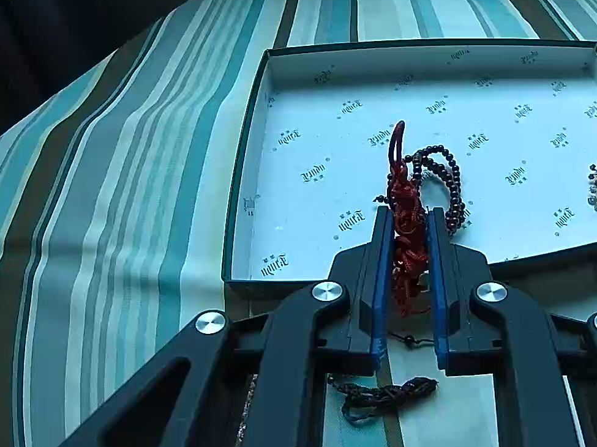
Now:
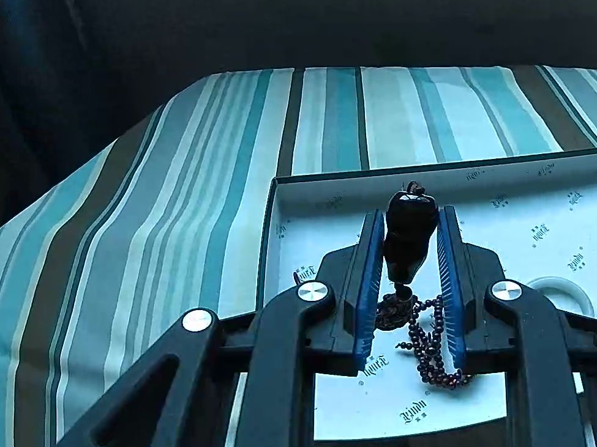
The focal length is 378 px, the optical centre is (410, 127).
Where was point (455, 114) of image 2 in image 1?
[444, 13]
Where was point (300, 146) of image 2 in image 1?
[294, 36]
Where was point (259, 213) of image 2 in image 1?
[248, 88]
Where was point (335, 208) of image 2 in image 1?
[323, 83]
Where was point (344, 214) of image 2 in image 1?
[331, 87]
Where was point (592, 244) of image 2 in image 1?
[575, 127]
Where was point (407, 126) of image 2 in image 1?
[396, 18]
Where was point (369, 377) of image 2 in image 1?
[345, 233]
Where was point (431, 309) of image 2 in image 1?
[411, 170]
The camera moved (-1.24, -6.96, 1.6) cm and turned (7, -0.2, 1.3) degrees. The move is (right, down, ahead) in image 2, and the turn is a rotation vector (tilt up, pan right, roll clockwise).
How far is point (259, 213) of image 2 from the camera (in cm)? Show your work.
In image 1: (248, 88)
Lens distortion: too large to triangulate
Depth by eye ≈ 32.5 cm
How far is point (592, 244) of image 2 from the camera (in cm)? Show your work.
In image 1: (575, 127)
Lens distortion: too large to triangulate
Depth by eye ≈ 29.7 cm
